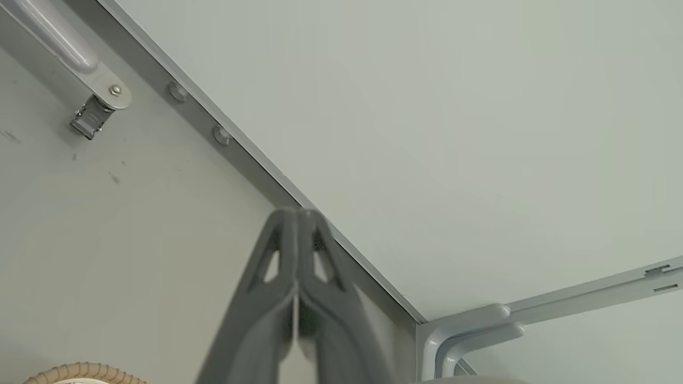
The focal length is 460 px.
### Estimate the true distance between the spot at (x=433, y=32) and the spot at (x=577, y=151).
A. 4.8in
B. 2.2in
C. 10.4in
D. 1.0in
C

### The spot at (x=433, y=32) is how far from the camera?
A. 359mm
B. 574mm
B

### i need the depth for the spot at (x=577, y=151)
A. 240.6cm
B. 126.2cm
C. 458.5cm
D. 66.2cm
D

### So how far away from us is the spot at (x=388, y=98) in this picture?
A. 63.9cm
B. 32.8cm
A

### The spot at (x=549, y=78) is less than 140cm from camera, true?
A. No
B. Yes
B

